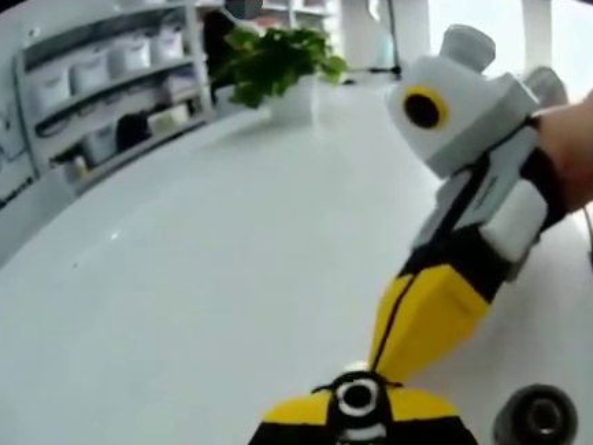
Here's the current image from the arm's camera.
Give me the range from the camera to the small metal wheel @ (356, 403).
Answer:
4.3 inches
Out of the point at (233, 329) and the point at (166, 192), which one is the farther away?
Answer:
The point at (166, 192)
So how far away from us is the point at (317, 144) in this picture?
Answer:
21.2 inches
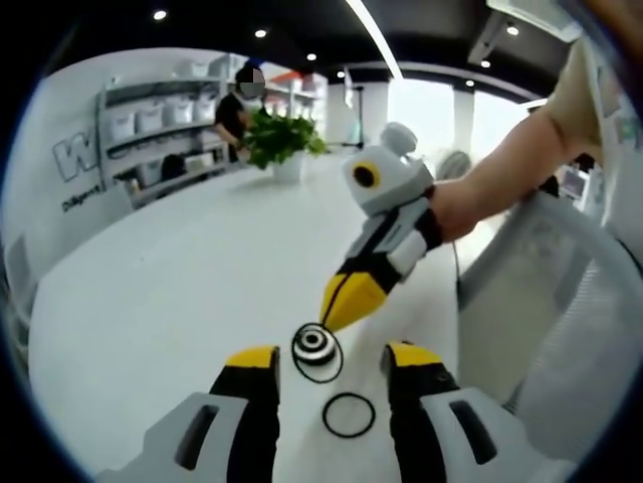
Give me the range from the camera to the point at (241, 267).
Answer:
13.1 inches
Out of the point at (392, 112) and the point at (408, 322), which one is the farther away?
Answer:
The point at (392, 112)
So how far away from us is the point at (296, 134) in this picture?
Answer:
27.9 inches
